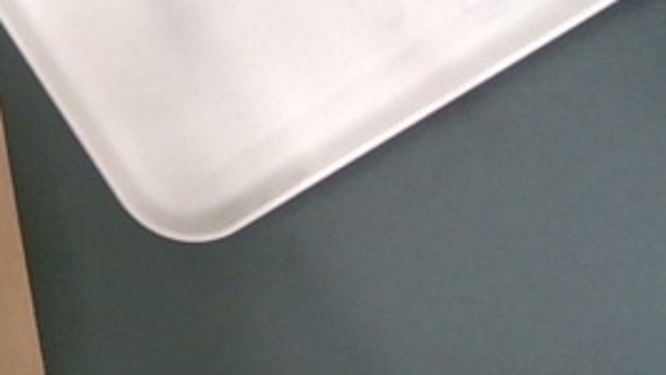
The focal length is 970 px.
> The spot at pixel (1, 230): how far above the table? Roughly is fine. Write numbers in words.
Nineteen centimetres.
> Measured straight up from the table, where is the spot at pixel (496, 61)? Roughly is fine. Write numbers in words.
Zero centimetres.
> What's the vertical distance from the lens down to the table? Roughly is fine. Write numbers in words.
Thirty-seven centimetres.
